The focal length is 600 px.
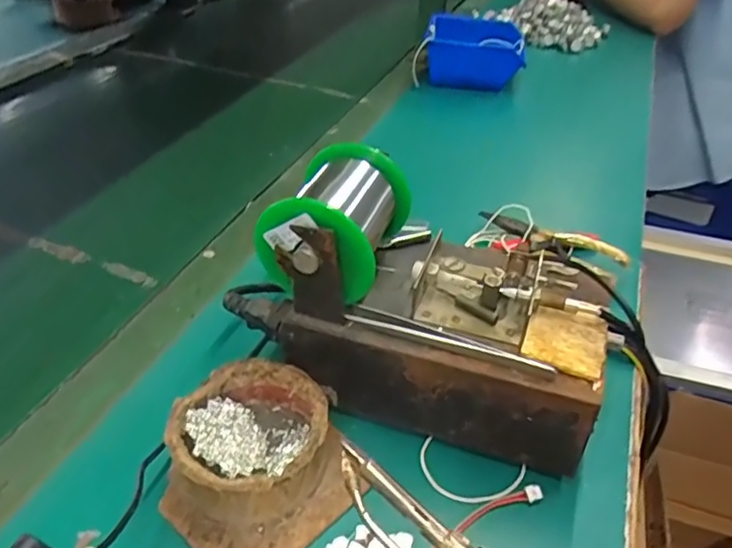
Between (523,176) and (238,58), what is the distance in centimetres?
69.4

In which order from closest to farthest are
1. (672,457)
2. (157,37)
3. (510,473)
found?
(510,473) < (672,457) < (157,37)

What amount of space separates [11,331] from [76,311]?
0.044 metres

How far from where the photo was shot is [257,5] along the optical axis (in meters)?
1.265

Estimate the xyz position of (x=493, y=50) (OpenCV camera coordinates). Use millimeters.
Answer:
(157, -275, 744)

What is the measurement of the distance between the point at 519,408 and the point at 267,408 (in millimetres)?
153

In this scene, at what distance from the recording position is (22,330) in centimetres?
43.7

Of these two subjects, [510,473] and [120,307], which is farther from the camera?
[120,307]

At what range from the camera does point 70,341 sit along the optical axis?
43.7cm

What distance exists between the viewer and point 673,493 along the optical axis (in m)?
1.037

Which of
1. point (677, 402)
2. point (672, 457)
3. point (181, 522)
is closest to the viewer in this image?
point (181, 522)

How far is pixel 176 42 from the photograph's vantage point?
113.1 cm

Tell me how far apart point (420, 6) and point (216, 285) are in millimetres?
556

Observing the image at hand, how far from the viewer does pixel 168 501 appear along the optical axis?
32.7 cm

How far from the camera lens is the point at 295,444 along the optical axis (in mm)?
350

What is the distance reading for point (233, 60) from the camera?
130.4 centimetres

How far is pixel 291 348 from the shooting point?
14.06 inches

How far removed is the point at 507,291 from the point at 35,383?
12.73 inches

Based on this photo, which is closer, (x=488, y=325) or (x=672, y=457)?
(x=488, y=325)

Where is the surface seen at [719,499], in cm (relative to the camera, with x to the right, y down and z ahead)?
(59.6, 38.0, 102.0)

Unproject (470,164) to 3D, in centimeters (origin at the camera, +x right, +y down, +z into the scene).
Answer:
(16.7, -17.5, 96.6)

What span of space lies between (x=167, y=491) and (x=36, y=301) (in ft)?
0.691

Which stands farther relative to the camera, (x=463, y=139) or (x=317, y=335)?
(x=463, y=139)
